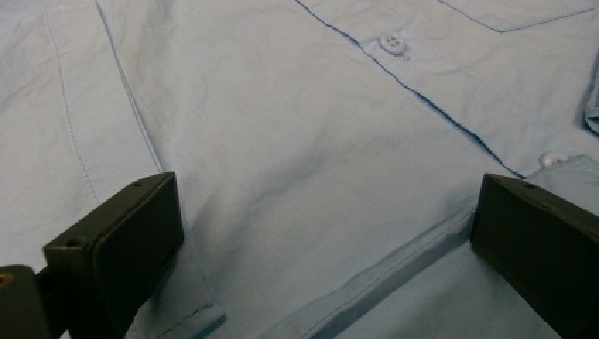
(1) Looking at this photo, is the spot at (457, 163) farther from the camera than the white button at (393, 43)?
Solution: No
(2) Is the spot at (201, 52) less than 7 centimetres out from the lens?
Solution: No
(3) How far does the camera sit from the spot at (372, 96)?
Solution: It's about 12.0 centimetres away.
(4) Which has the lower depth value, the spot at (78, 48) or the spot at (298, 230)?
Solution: Pretty sure it's the spot at (298, 230).
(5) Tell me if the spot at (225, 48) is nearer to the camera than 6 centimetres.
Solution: No
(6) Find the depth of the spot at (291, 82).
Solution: 12.3 centimetres.
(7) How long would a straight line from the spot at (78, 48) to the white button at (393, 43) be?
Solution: Approximately 13.9 centimetres.
